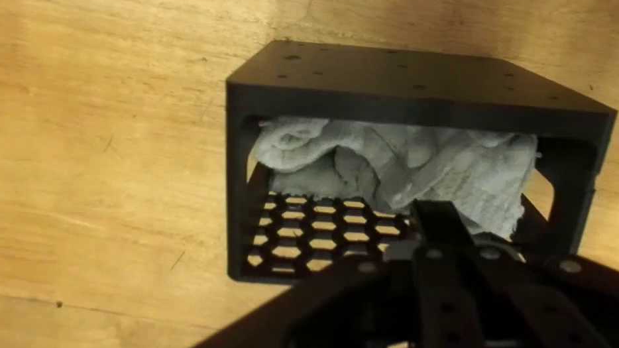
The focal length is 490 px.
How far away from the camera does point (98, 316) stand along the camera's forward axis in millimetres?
365

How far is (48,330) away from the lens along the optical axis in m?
0.372

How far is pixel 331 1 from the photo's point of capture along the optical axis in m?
0.276

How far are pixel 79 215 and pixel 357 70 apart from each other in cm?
22.9

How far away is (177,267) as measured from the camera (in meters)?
0.346

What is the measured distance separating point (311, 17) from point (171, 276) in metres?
0.201

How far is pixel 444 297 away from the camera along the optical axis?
0.326 ft

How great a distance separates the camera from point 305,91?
161 mm

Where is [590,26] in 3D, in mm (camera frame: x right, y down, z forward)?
(164, -87, 272)

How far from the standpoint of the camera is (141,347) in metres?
0.373

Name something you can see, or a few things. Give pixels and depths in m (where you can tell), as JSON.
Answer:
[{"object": "pale grey towel", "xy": [473, 181], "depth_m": 0.201}, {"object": "perforated mesh", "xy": [323, 231]}]

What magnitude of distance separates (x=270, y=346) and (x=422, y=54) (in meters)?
0.216

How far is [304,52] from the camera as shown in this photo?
240mm

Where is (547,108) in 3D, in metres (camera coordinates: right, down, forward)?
(0.080, -0.022, 0.158)

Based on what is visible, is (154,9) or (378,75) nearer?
(378,75)

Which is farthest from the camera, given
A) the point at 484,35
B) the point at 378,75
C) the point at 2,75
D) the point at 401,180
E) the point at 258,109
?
the point at 2,75

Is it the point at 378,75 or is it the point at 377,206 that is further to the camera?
the point at 377,206

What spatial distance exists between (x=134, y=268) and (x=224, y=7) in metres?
0.189
